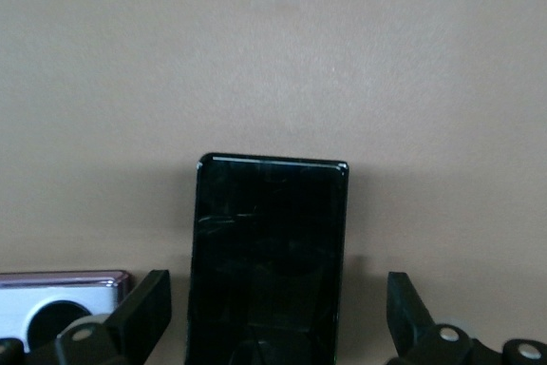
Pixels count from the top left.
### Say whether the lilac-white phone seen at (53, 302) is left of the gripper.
Yep

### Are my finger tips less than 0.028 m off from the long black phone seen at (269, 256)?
Yep

